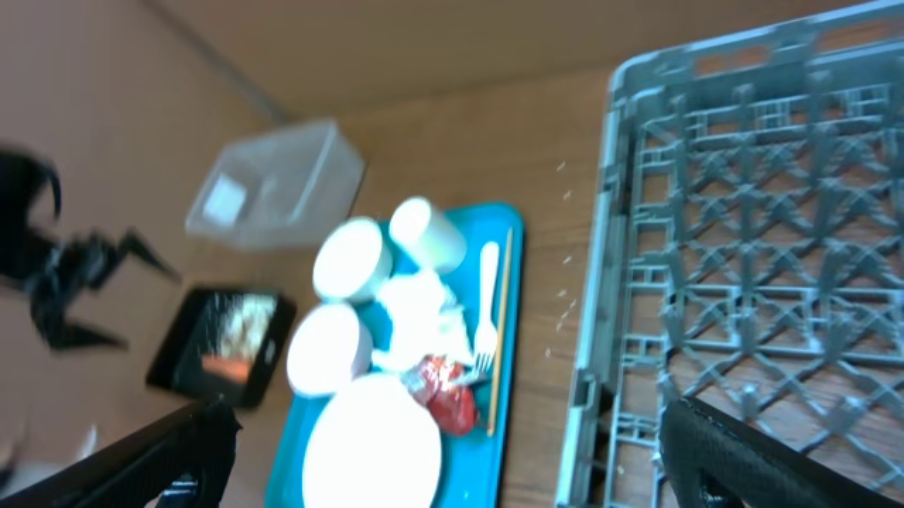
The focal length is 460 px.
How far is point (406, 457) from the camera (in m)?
0.49
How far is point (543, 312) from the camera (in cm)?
49.9
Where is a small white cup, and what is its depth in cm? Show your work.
Position in the image: (425, 233)
Edge pixels: (398, 207), (457, 266)
Size in pixels = sqrt((457 - 398)^2 + (266 - 207)^2) = 83 px
True size ≈ 10.3 cm
Depth = focal length * true size / size in pixels = 460 * 10.3 / 83 = 57.1 cm
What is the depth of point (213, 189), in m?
0.85
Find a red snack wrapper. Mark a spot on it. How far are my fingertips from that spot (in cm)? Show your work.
Where the fingertips would meet: at (447, 420), depth ≈ 9.5 cm
Red snack wrapper: at (447, 400), depth ≈ 46.5 cm
Ahead = object depth - fingertip depth = 46.5 - 9.5 = 37.0 cm
Right of the fingertips ≈ -0.1 cm
Down from the fingertips ≈ 11.5 cm
Distance = sqrt(ahead^2 + right^2 + down^2) = sqrt(37.0^2 + (-0.1)^2 + 11.5^2) = 38.7 cm
